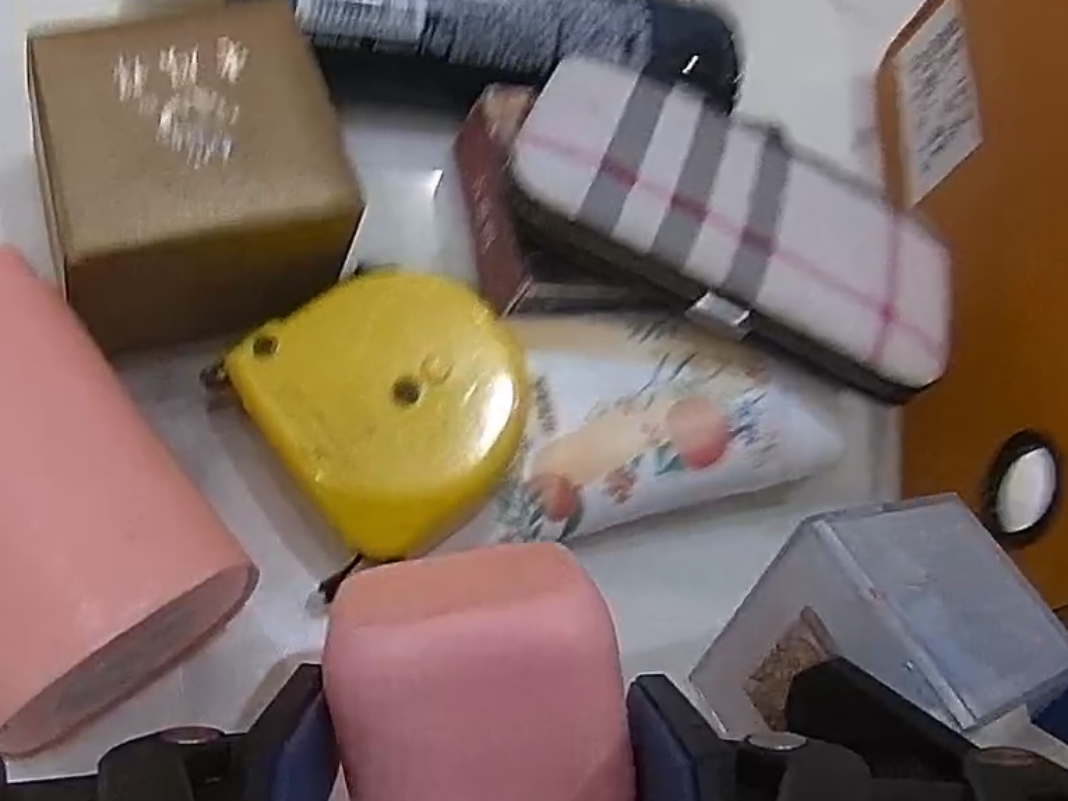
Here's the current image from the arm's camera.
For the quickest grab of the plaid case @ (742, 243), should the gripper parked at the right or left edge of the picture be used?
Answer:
right
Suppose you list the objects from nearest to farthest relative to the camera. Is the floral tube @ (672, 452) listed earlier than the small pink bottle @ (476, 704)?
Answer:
no
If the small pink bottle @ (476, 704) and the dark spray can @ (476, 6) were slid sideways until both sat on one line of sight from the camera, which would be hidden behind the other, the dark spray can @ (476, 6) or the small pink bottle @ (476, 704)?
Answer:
the dark spray can
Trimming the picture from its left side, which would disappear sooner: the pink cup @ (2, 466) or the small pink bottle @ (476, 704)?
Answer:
the pink cup
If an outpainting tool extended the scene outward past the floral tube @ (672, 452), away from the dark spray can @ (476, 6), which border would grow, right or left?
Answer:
right
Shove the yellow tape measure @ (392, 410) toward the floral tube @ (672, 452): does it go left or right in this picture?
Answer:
right
